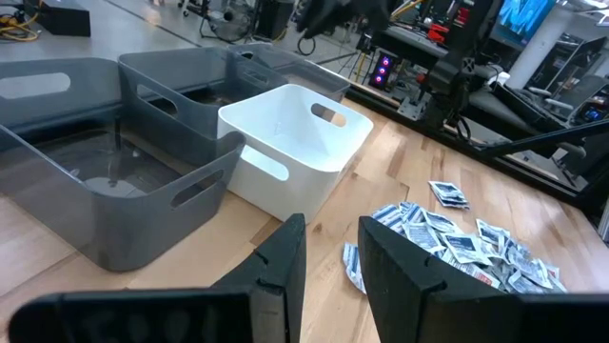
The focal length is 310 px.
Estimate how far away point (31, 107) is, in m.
0.315
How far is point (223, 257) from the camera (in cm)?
28.7
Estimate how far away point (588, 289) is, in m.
0.444
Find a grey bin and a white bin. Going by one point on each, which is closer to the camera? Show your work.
Grey bin: pixel (112, 172), depth ~ 33.6 cm
White bin: pixel (301, 149), depth ~ 47.9 cm
Compare the depths: 33.6 < 47.9
Answer: grey bin
